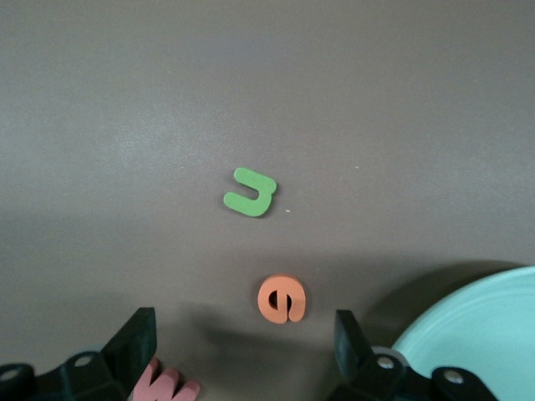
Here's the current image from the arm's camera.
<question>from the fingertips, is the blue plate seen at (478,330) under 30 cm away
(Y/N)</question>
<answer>Y</answer>
